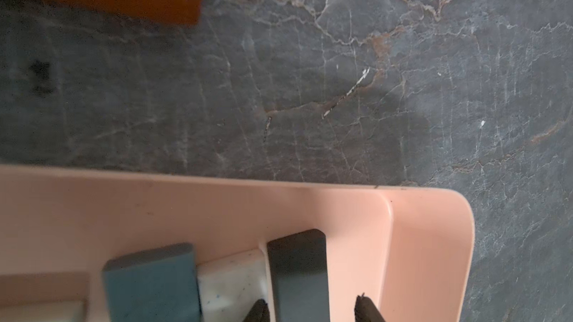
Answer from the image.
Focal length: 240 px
<question>Tapping the blue eraser located at x=155, y=318 on its right edge sends it which way, away from the centre or toward the centre of the image?</question>
<answer>away from the centre</answer>
<question>After turning the image 90 degrees counterclockwise, is the blue eraser located at x=155, y=318 above or below the dark grey eraser located at x=298, y=287?</question>
<answer>below</answer>
